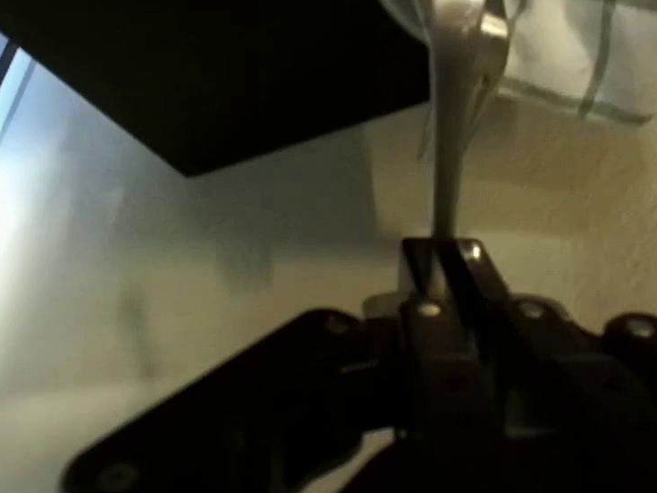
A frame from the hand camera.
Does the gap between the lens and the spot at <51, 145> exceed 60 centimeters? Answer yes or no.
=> yes
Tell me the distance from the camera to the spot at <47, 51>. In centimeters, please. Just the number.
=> 42
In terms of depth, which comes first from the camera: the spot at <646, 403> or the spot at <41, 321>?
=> spot at <646, 403>
